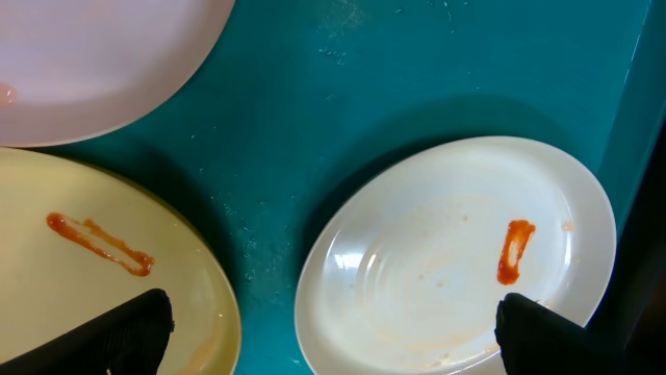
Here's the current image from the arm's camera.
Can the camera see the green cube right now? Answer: No
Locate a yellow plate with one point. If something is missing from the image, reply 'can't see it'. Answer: (94, 272)
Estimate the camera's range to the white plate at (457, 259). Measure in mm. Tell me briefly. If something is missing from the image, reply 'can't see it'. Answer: 200 mm, roughly.
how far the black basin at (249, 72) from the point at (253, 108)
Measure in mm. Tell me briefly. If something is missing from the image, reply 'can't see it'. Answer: can't see it
